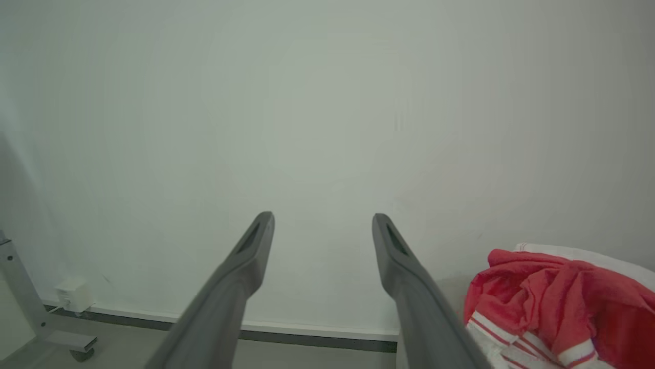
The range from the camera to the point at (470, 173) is 19.6 in.
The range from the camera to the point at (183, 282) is 28.2 in.
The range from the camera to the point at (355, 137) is 20.1 in.
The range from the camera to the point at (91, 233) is 28.1 in.
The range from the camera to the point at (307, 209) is 22.9 in.
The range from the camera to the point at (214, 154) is 22.5 in.
